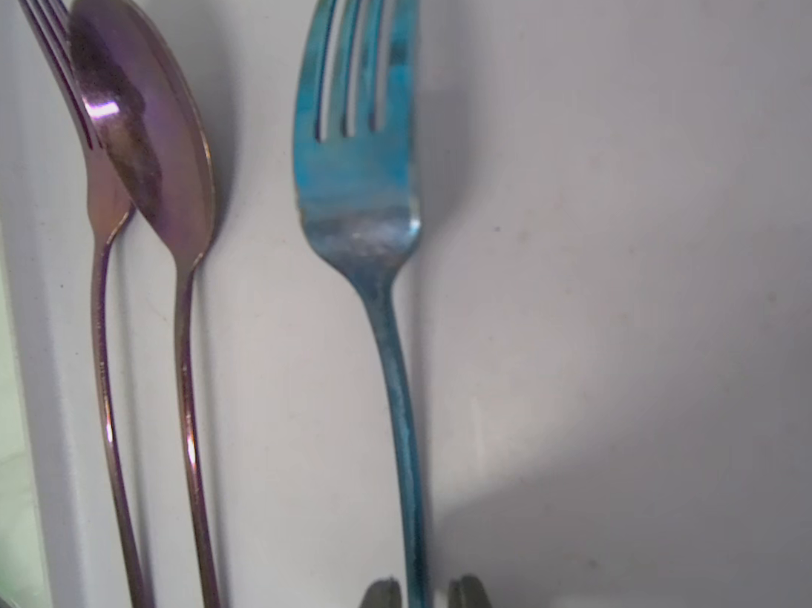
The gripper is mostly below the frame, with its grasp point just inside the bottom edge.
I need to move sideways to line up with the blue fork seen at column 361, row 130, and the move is 0.012 m left.
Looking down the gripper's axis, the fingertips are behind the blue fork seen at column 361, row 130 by 0.019 m.
